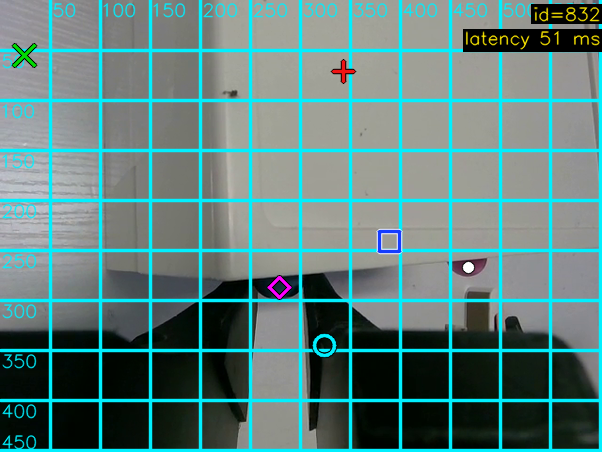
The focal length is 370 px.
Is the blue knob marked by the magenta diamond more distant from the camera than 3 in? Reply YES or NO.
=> YES
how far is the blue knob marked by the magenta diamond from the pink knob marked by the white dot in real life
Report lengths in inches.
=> 4.3
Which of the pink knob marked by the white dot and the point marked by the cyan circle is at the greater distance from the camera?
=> pink knob marked by the white dot
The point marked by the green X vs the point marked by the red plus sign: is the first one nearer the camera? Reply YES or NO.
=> NO
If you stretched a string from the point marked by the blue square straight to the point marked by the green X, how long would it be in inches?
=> 8.3
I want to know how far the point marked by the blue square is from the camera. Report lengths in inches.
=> 3.9
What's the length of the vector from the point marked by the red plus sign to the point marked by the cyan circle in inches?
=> 2.6
